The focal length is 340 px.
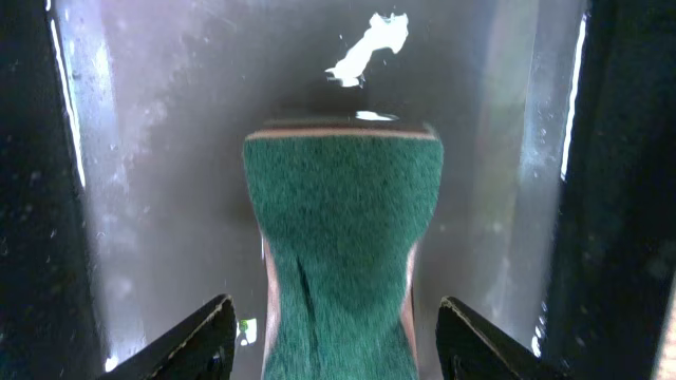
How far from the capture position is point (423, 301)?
133 millimetres

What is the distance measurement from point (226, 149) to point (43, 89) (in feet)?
0.190

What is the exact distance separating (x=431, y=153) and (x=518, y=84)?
5.0cm

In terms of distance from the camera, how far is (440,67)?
11.4cm

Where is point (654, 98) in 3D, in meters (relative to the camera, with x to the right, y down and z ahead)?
(0.088, -0.025, 0.094)

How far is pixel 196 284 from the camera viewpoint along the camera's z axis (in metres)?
0.128

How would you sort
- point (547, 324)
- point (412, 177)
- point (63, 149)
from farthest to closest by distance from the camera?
point (547, 324) > point (63, 149) > point (412, 177)

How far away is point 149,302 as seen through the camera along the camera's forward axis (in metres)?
0.129

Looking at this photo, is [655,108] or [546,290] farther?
[546,290]

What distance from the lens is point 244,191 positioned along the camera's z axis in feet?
0.398

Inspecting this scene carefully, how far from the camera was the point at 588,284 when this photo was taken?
115 millimetres

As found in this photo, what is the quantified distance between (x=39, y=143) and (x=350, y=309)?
10.8 cm

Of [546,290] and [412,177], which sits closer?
[412,177]

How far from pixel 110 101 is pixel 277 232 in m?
0.074

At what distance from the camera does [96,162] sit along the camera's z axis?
117 mm

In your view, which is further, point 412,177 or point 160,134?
point 160,134

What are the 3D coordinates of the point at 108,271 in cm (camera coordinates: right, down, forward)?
(-8.4, 3.1, 12.6)

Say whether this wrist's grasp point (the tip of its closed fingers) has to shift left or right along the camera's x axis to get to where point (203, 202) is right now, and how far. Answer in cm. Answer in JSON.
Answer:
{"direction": "left", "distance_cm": 4.7}

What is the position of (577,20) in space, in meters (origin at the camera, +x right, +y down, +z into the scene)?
(0.080, -0.055, 0.112)

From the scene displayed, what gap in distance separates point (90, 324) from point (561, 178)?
182 millimetres

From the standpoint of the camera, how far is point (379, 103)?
0.116 metres

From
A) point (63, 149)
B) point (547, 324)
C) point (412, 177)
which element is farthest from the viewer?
point (547, 324)

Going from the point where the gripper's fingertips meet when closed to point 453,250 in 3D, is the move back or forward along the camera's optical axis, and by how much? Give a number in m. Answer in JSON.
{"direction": "forward", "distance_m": 0.034}

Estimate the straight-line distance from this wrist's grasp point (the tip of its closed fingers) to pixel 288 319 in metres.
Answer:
0.014

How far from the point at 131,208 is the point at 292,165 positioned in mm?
69

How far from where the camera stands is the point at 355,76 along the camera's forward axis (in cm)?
11.4

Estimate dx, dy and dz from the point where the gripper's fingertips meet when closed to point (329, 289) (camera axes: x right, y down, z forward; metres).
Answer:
(-0.001, -0.006, 0.002)
